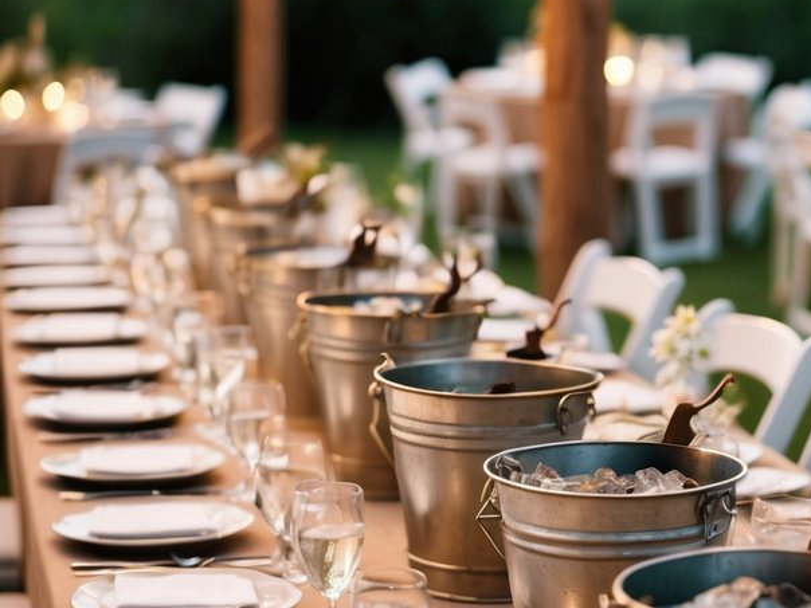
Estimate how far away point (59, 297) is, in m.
4.33
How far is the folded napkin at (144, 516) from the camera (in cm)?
248.2
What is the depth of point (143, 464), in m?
2.76
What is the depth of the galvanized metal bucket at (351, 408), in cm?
263.7
